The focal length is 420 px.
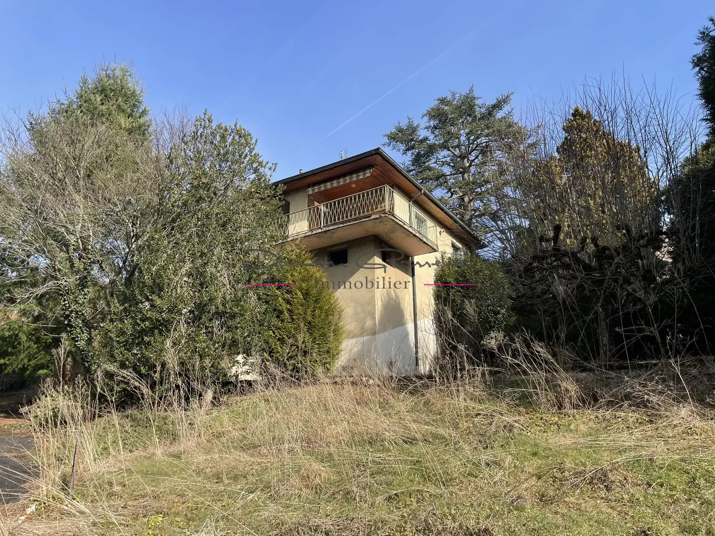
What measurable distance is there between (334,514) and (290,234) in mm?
11318

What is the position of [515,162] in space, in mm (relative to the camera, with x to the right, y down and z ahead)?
(3698, -2476, 9898)

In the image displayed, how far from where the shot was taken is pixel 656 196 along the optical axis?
337 inches

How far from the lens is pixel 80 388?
31.0 ft

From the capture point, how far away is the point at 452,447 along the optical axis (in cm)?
514

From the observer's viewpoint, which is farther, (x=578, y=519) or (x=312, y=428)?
(x=312, y=428)

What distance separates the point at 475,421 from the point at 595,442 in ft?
4.97

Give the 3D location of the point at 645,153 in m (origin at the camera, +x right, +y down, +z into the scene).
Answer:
(5.93, -2.36, 8.70)

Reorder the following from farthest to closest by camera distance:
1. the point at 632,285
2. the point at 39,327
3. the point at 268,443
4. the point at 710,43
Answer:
the point at 39,327 > the point at 710,43 > the point at 632,285 > the point at 268,443

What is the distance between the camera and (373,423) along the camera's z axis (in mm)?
5988

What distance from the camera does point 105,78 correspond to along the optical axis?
16.6 metres

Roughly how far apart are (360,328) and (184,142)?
764 cm

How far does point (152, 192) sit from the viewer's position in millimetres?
11891

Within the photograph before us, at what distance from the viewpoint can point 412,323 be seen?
1475 cm

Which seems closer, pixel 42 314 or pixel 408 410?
pixel 408 410

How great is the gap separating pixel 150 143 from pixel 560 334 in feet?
43.0

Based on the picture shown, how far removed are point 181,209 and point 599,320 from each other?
10.6 m

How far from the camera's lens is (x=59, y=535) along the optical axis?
163 inches

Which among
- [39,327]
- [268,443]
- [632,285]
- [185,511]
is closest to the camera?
[185,511]

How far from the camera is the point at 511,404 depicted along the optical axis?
643cm

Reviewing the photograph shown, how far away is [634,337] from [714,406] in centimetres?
352

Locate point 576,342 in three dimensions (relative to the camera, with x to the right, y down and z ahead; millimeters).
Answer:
(6087, 2064, 11734)
